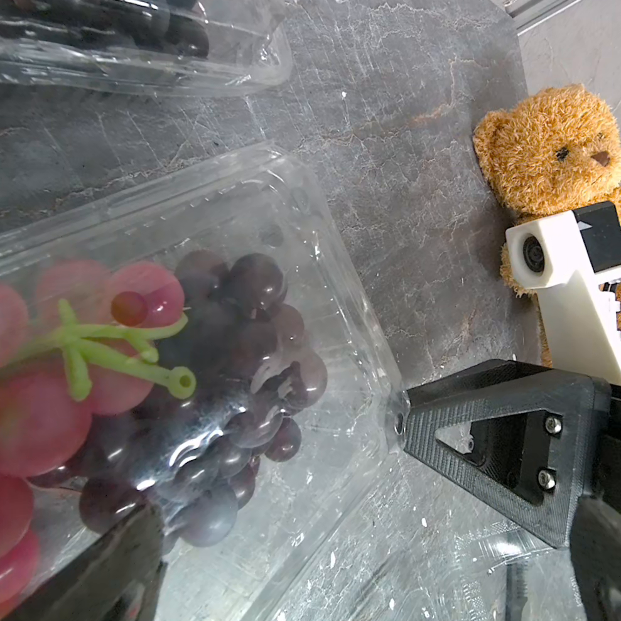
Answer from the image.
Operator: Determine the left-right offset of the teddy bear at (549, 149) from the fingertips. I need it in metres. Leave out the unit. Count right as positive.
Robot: 0.162
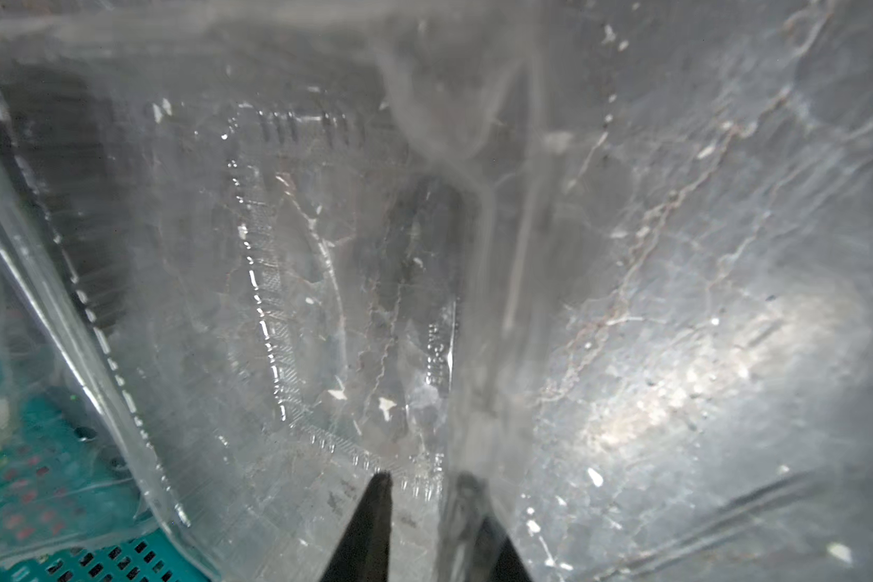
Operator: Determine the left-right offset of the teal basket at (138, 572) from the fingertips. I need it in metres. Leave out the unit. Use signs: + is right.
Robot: -0.234
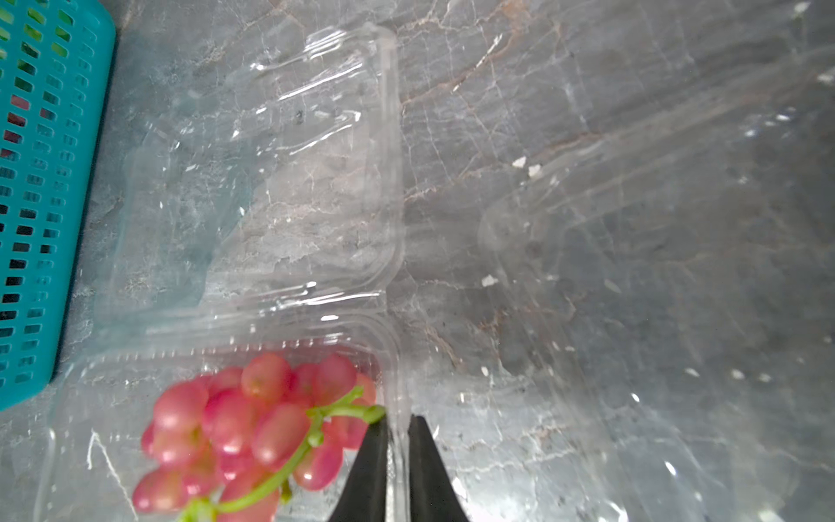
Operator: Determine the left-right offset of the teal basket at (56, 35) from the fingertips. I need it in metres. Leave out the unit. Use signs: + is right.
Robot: -0.234
